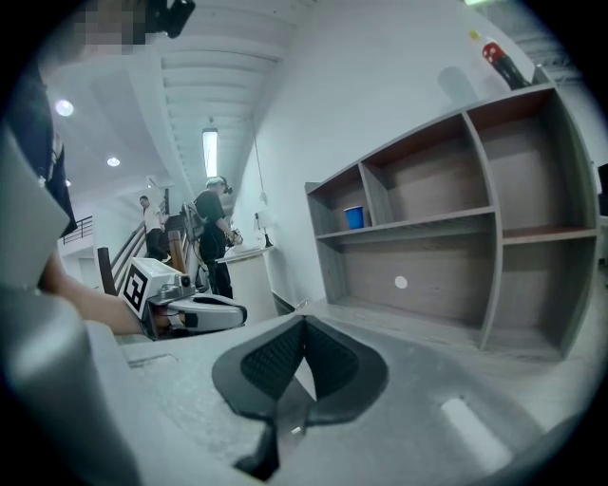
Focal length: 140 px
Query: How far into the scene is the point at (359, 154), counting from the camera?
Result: 20.5 inches
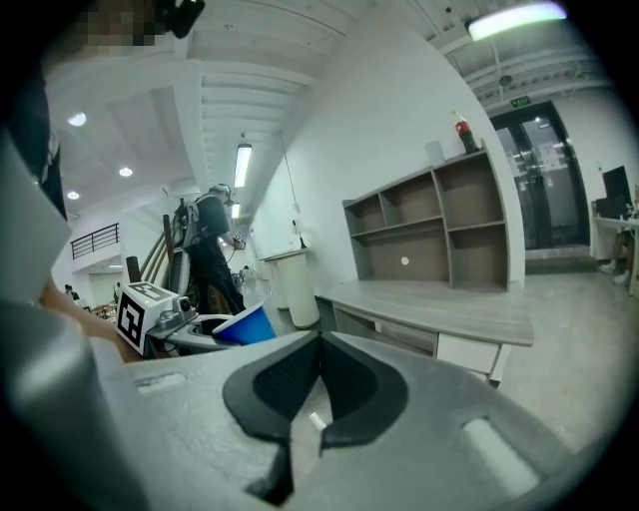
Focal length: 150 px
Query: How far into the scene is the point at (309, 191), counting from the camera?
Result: 64.7 inches
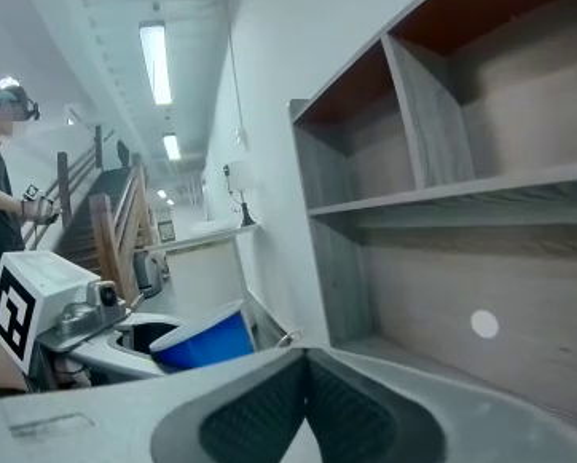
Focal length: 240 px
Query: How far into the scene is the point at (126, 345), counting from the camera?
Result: 6.8 inches
